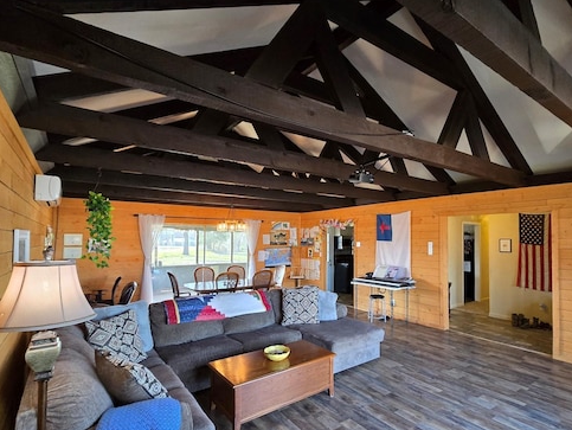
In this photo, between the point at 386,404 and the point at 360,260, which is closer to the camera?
the point at 386,404

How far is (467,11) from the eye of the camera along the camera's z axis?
1147 millimetres

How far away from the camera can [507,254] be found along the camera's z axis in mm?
5803

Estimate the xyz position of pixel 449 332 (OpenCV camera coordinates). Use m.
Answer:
(2.79, 2.00, 4.88)

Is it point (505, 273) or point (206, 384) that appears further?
point (505, 273)

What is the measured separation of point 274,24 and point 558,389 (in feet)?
14.9

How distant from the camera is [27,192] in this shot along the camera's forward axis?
9.98 feet

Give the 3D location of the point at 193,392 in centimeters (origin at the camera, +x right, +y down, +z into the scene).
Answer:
(-90, 179, 314)

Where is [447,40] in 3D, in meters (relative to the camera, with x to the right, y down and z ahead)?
(1.65, -1.76, 3.07)

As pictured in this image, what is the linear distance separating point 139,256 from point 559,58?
299 inches

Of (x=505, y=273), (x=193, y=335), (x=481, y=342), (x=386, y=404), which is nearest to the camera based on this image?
(x=386, y=404)

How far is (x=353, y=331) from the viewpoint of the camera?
12.2ft

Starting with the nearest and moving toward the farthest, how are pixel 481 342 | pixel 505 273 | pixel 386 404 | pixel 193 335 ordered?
1. pixel 386 404
2. pixel 193 335
3. pixel 481 342
4. pixel 505 273

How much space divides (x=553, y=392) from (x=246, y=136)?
5949 mm

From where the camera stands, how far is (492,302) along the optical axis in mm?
5864

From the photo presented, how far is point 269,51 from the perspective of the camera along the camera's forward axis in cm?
226

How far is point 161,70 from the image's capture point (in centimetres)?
179

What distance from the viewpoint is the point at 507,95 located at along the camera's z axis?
316cm

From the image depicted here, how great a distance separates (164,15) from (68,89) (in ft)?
3.40

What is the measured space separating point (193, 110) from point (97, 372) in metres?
2.98

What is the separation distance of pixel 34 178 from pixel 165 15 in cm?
237

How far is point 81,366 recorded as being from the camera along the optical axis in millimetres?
2045

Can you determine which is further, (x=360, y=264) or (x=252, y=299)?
(x=360, y=264)
